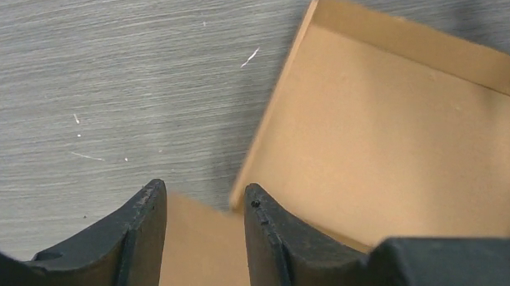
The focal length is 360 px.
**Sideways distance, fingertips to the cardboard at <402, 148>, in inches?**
7.2 inches right.

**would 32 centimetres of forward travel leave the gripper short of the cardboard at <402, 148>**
No.

